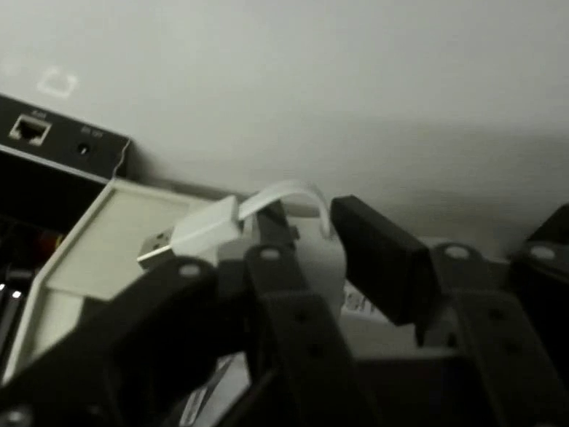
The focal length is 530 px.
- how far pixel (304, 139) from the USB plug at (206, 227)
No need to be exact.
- ~86 mm
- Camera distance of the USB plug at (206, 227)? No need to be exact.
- ~156 mm
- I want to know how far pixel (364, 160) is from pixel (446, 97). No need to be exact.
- ~45 mm
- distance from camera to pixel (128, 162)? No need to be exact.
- ~262 mm
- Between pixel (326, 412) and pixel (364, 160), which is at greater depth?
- pixel (364, 160)
